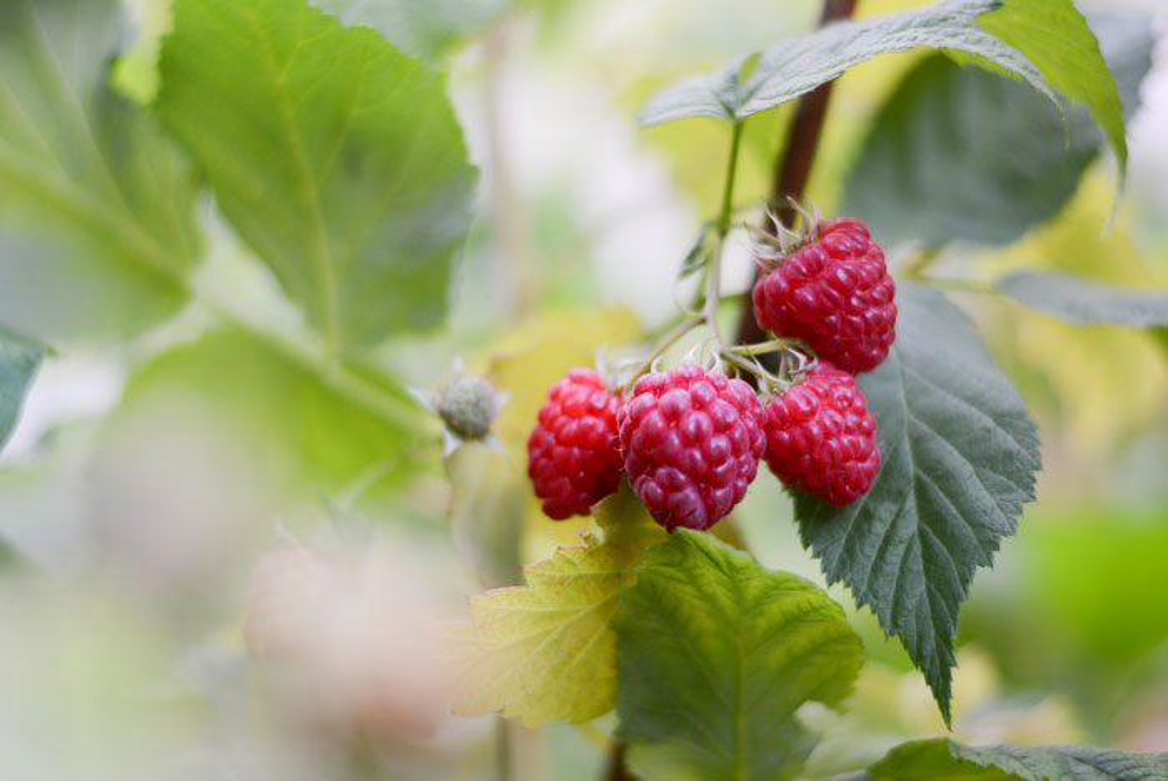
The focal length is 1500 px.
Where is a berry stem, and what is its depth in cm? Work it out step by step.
Pixel: (721, 241)
Edge pixels: (714, 351), (736, 122)
Span in pixels = √((736 − 714)² + (351 − 122)²) = 230 px
Actual span ≈ 3.2 cm
Distance from the camera = focal length × actual span / span in pixels = 1500 × 3.2 / 230 = 20.9 cm
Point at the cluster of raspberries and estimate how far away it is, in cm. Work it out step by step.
Pixel: (724, 416)
Edge pixels: (544, 509), (895, 316)
Span in pixels = √((895 − 544)² + (509 − 316)²) = 401 px
Actual span ≈ 5.2 cm
Distance from the camera = focal length × actual span / span in pixels = 1500 × 5.2 / 401 = 19.5 cm
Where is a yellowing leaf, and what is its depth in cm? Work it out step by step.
Pixel: (554, 628)
Edge pixels: (473, 715), (644, 511)
Span in pixels = √((644 − 473)² + (715 − 511)²) = 266 px
Actual span ≈ 3.5 cm
Distance from the camera = focal length × actual span / span in pixels = 1500 × 3.5 / 266 = 19.7 cm
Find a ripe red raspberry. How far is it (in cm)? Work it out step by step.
Pixel: (691, 444)
Edge pixels: (688, 528), (694, 366)
Span in pixels = √((694 − 688)² + (528 − 366)²) = 162 px
Actual span ≈ 2.0 cm
Distance from the camera = focal length × actual span / span in pixels = 1500 × 2.0 / 162 = 18.5 cm
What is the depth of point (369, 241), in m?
0.247
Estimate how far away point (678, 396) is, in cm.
18.6
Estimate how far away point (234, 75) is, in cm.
22.4
